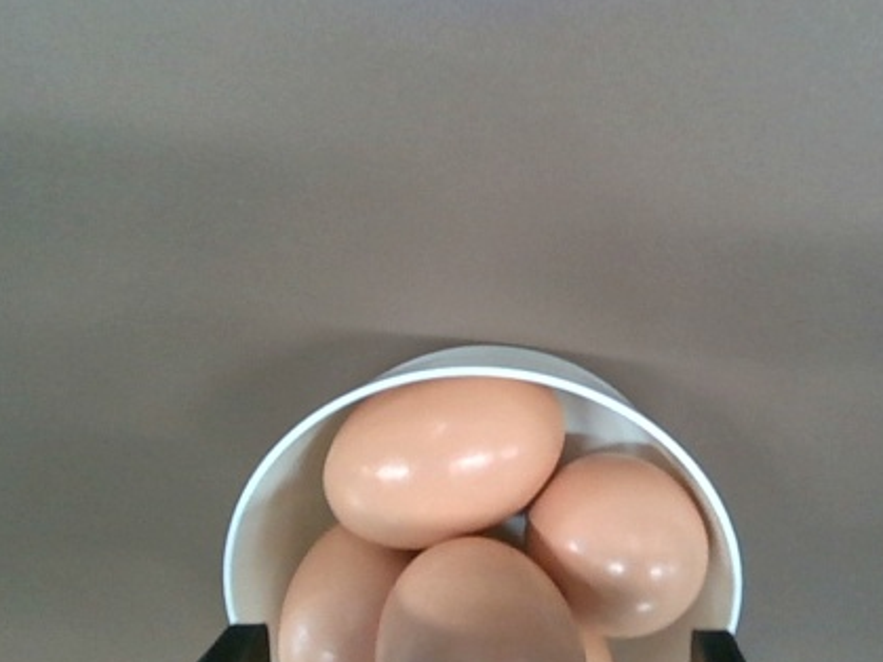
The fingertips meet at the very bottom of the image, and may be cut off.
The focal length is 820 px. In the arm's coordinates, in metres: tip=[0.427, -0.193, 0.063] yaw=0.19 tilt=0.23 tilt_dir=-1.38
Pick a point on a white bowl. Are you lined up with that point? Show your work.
White bowl: pixel (279, 517)
Going straight down, the gripper lands at: (486, 654)
Error right in the image ≈ -0.052 m
Error up in the image ≈ 0.008 m
Image right, in the arm's axes = (cos(yaw), sin(yaw)) = (cos(0.19), sin(0.19)) = (0.982, 0.189)
Image up, in the arm's axes = (-sin(yaw), cos(yaw)) = (-0.189, 0.982)
Move = error right × image right + error up × image up = -0.052 × (0.982, 0.189) + 0.008 × (-0.189, 0.982) = (-0.053, -0.002) m
Target = tip + move = (0.427, -0.193) + (-0.053, -0.002) = (0.374, -0.195) m
Distance to move = √((-0.053)² + (-0.002)²) = 0.053 m
Lined up (within 0.02 m)? 0.053 ≥ 0.02, so no
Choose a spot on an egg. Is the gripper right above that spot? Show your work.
Egg: pixel (439, 458)
Going straight down, the gripper lands at: (486, 654)
Error right in the image ≈ -0.011 m
Error up in the image ≈ 0.029 m
Image right, in the arm's axes = (cos(yaw), sin(yaw)) = (cos(0.19), sin(0.19)) = (0.982, 0.189)
Image up, in the arm's axes = (-sin(yaw), cos(yaw)) = (-0.189, 0.982)
Move = error right × image right + error up × image up = -0.011 × (0.982, 0.189) + 0.029 × (-0.189, 0.982) = (-0.016, 0.026) m
Target = tip + move = (0.427, -0.193) + (-0.016, 0.026) = (0.411, -0.167) m
Distance to move = √((-0.016)² + 0.026²) = 0.031 m
Lined up (within 0.02 m)? 0.031 ≥ 0.02, so no
